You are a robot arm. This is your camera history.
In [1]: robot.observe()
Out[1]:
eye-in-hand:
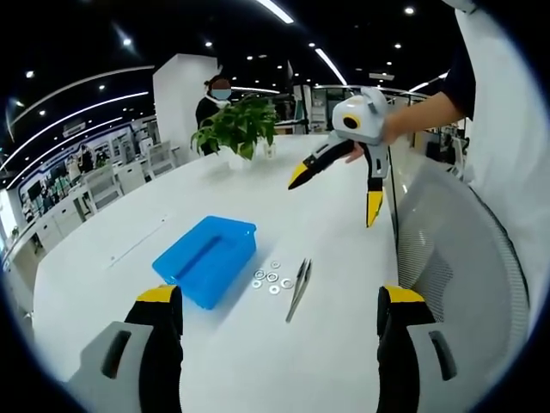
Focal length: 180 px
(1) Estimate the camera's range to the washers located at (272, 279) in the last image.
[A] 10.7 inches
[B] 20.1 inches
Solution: [A] 10.7 inches
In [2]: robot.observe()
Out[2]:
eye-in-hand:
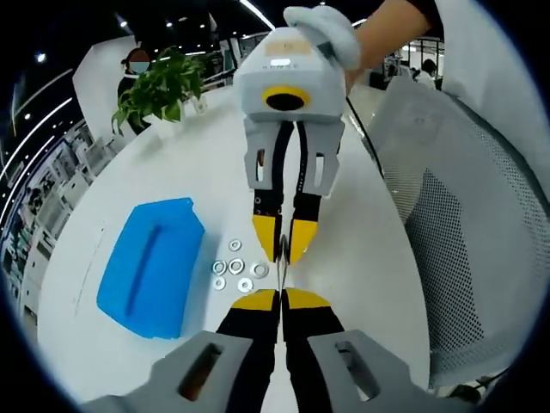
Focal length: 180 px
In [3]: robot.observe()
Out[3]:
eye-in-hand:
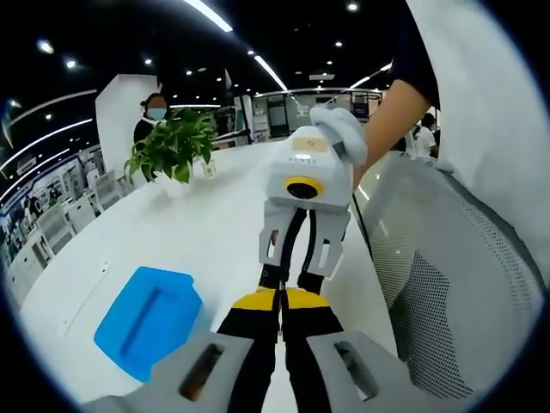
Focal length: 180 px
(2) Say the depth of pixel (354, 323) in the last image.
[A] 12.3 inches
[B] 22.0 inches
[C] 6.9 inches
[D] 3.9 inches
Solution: [C] 6.9 inches
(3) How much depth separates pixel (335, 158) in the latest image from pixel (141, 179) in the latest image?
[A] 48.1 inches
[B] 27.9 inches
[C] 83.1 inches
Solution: [C] 83.1 inches
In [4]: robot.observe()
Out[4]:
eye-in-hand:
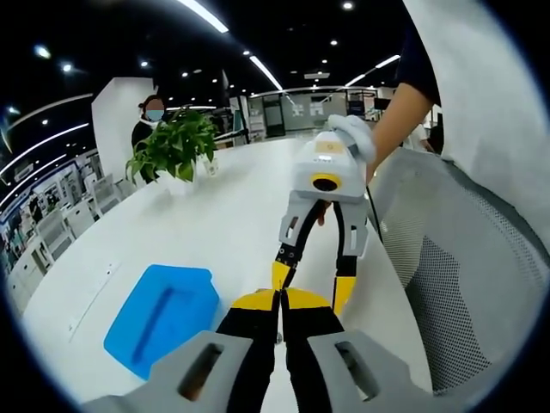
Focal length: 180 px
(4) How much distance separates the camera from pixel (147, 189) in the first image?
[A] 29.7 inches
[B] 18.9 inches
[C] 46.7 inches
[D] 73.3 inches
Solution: [A] 29.7 inches
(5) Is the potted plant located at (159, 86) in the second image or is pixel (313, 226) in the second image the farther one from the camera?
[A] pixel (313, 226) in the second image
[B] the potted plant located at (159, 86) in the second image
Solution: [B] the potted plant located at (159, 86) in the second image
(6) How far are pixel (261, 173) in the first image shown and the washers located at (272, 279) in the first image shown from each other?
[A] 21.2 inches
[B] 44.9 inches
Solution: [A] 21.2 inches
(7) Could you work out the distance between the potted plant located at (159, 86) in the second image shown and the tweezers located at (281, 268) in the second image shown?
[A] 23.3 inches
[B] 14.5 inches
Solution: [A] 23.3 inches
